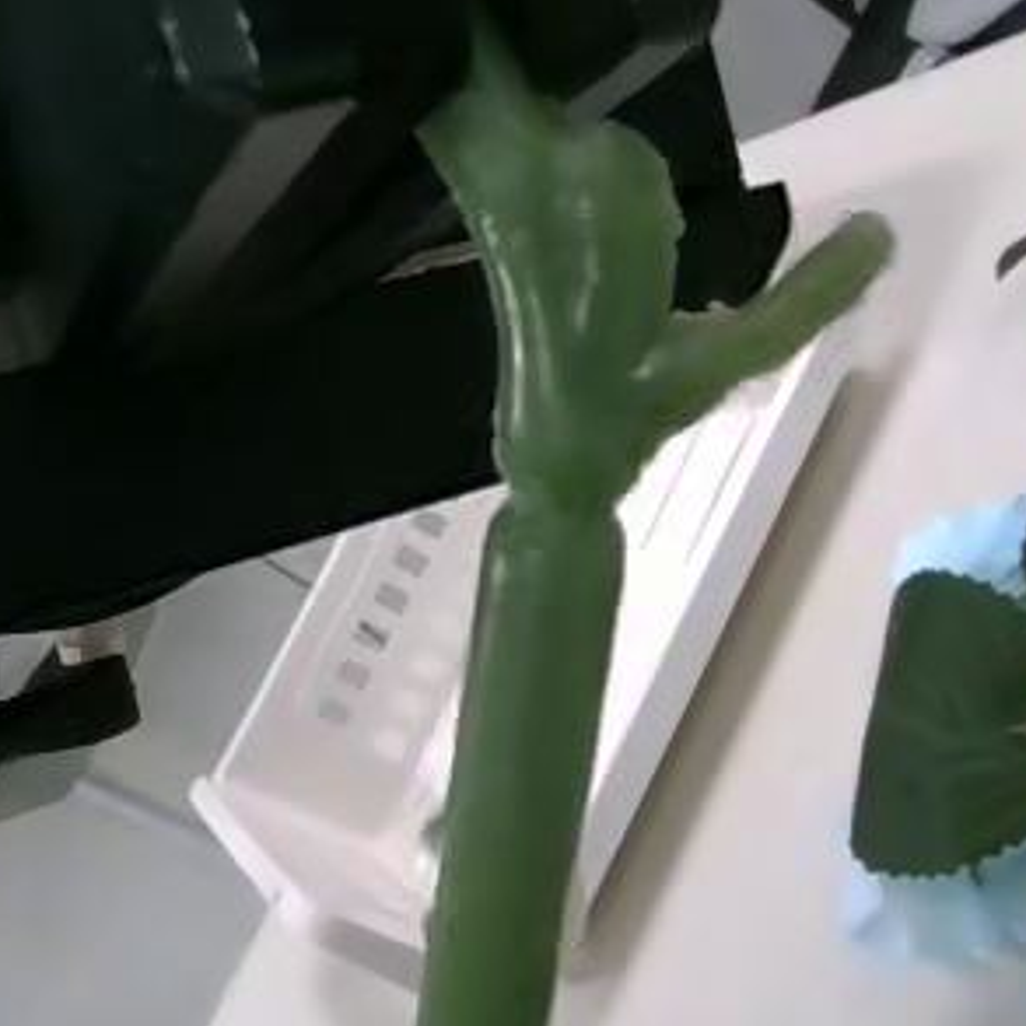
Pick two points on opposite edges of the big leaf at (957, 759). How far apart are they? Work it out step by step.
Real size ≈ 7.6 cm
Edges: (894, 600), (994, 851)
Size in pixels = √((994 - 894)² + (851 - 600)²) = 270 px
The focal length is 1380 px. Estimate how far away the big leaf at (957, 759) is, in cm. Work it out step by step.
Distance from the camera = focal length · real size / size in pixels = 1380 · 7.6 / 270 = 38.8 cm
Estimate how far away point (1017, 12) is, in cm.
215.6
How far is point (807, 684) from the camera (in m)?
0.552
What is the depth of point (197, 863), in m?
2.457
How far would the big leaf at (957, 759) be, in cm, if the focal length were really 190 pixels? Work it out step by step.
Distance from the camera = focal length · real size / size in pixels = 190 · 7.6 / 270 = 5.3 cm
